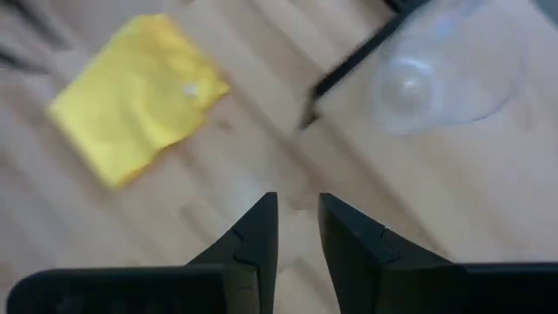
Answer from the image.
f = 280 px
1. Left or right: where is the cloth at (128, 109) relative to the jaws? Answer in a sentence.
It's left for the cloth at (128, 109).
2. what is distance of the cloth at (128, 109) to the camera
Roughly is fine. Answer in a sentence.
The depth is 0.38 m.
